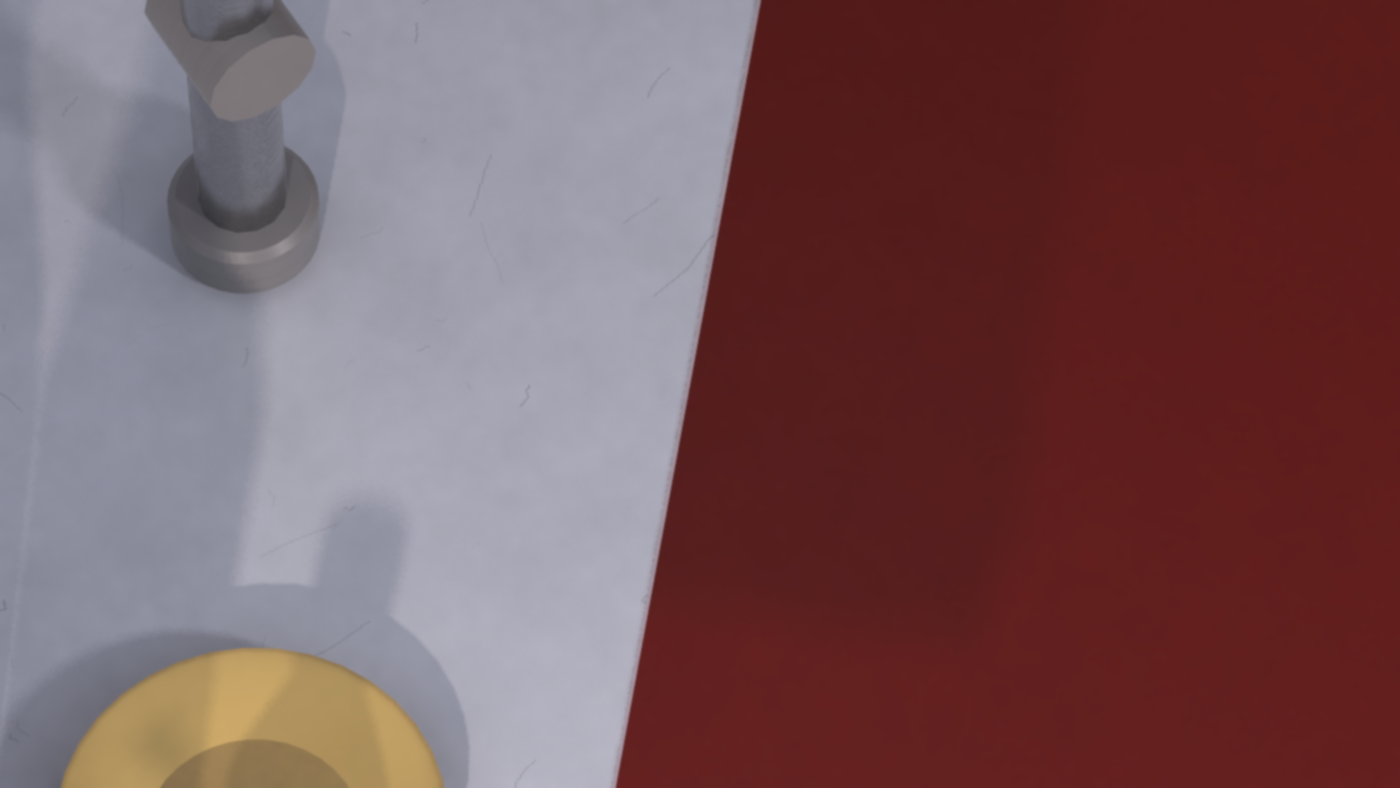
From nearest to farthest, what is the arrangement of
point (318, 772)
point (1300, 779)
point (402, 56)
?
1. point (318, 772)
2. point (402, 56)
3. point (1300, 779)

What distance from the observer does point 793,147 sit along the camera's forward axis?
11.871ft

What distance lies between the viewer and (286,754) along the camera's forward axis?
96.96 inches

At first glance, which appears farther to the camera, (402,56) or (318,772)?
(402,56)

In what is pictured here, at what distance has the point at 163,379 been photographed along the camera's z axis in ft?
8.418

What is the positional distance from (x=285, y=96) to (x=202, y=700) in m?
0.280

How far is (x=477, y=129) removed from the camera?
8.673 feet

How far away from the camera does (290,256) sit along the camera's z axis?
101.34 inches

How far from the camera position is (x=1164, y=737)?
3.402 meters

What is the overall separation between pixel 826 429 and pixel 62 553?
3.490 ft

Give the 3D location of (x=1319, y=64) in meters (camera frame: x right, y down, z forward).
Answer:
(0.422, -0.225, 3.666)

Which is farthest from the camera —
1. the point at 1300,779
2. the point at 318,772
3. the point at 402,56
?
the point at 1300,779

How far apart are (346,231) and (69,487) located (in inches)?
7.55

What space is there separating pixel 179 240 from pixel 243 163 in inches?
2.99

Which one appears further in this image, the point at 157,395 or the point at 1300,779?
the point at 1300,779

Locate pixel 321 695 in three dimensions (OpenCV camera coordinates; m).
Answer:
(-0.174, 0.138, 2.466)

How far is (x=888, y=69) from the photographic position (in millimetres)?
3653

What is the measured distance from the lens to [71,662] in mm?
2488

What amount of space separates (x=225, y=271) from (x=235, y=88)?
0.155 meters

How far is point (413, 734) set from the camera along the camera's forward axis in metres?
2.451

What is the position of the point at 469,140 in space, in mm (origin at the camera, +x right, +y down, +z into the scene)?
(-113, -124, 2640)

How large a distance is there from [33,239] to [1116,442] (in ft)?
3.575

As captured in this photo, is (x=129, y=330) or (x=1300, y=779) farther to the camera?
(x=1300, y=779)
